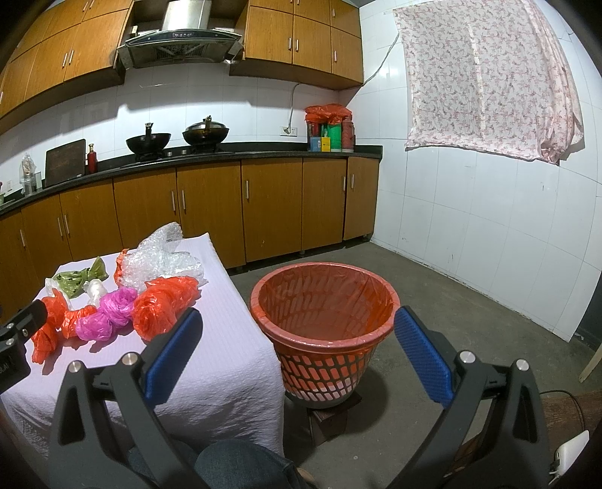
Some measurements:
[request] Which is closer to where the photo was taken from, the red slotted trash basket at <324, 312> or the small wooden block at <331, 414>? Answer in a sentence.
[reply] The closer one is the small wooden block.
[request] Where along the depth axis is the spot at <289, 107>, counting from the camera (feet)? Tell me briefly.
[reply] 6.0 ft or so.
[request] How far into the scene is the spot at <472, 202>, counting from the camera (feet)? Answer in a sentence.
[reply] It's about 3.9 ft away.
